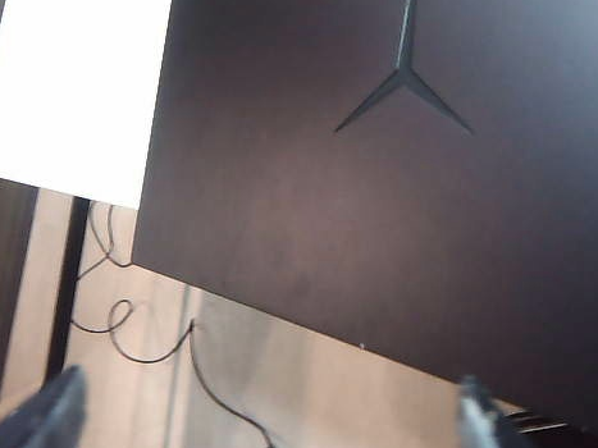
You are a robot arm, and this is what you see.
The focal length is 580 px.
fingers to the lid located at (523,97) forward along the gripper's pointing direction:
94 millimetres
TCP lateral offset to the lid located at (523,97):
66 millimetres to the right
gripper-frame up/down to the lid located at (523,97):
4 millimetres up
